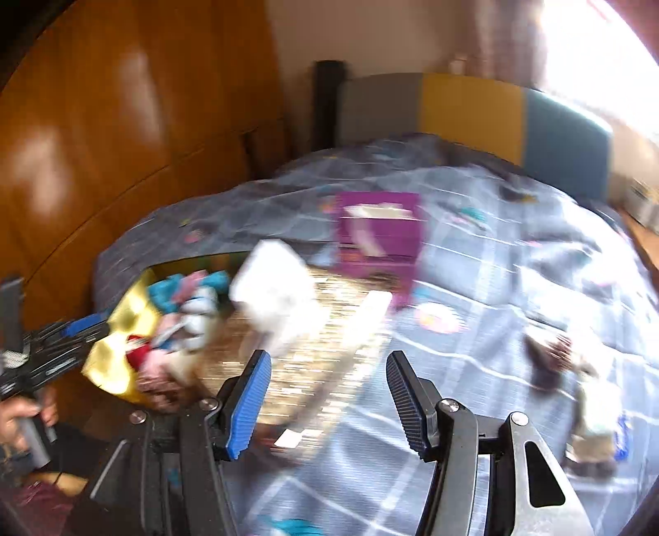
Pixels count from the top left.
> For the point at [118, 270] and the point at [291, 125], which is farther from the camera?
The point at [291, 125].
> Assess if the point at [169, 184] is at a larger distance from the camera than the point at [379, 476]. Write 1 for yes and 0 for no.
1
> The point at [211, 240] from the point at [538, 270], distance?
~68.7 centimeters.
> Camera-to-point at [538, 270] range?
~32.9 centimeters.
> Which is at less depth: the point at [211, 240] or the point at [278, 142]?
The point at [211, 240].
> Tell me how far it is between the point at [291, 125] and the point at [169, 184].
~83.8 centimeters.
